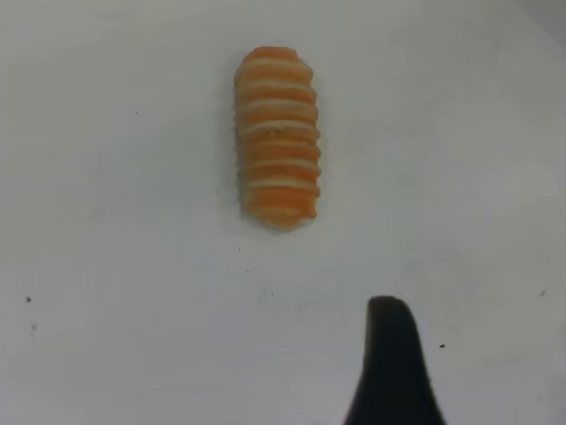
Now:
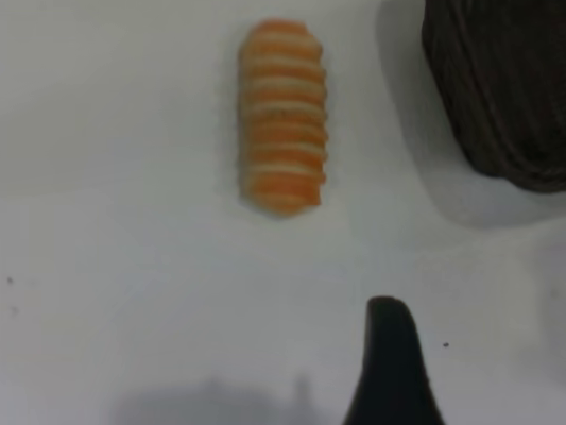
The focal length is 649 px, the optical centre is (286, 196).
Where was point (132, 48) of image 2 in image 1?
[134, 81]
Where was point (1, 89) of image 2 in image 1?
[14, 124]
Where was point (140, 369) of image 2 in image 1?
[151, 380]
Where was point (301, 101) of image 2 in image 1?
[293, 120]
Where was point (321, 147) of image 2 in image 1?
[314, 162]
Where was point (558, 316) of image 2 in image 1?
[551, 313]
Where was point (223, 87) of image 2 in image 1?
[221, 112]
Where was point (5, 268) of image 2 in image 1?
[22, 289]
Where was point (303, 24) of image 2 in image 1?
[293, 51]
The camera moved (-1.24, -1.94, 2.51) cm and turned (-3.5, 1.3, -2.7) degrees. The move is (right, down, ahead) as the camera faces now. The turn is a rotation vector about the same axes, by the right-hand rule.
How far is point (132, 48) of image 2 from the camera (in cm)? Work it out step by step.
Same point in image 1: (134, 81)
Lens distortion: small
With the camera's turn undone = (134, 81) rotated by (3.5, -1.3, 2.7) degrees = (123, 31)
Shift in y = 31 - 48 = -17 px
Pixels from centre = 31 - 196 = -165 px
Depth = (focal length × move down - pixels from centre × move ahead) / shift = (649 × (-1.94) - (-165) × 2.51) / (-17) = (-1259.06 - (-414.15)) / (-17) = -844.91 / (-17) = 49.7 cm
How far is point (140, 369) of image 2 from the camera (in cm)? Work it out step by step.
Same point in image 1: (151, 380)
Lens distortion: small
With the camera's turn undone = (151, 380) rotated by (3.5, -1.3, 2.7) degrees = (130, 332)
Shift in y = 332 - 369 = -37 px
Pixels from centre = 332 - 196 = 136 px
Depth = (focal length × move down - pixels from centre × move ahead) / shift = (649 × (-1.94) - 136 × 2.51) / (-37) = (-1259.06 - 341.36) / (-37) = -1600.42 / (-37) = 43.3 cm
